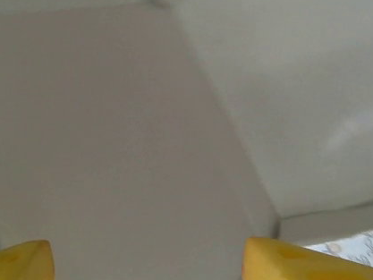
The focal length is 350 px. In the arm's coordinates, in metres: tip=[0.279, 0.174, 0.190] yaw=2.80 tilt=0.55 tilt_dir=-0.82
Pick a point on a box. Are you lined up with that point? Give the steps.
Box: pixel (105, 132)
Going straight down, the gripper lands at: (266, 127)
Offset right in the image: about -0.060 m
Offset up in the image: about 0.015 m
Image right, in the arm's axes = (cos(yaw), sin(yaw)) = (cos(2.80), sin(2.80)) = (-0.942, 0.335)
Image up, in the arm's axes = (-sin(yaw), cos(yaw)) = (-0.335, -0.942)
Move = offset right * image right + offset up * image up = -0.060 * (-0.942, 0.335) + 0.015 * (-0.335, -0.942) = (0.051, -0.034) m
New position = tip + move = (0.279, 0.174) + (0.051, -0.034) = (0.330, 0.140) m
Length of the move = sqrt(0.051^2 + (-0.034)^2) = 0.061 m
Lined up (within 0.02 m)? 0.061 >= 0.02, so no
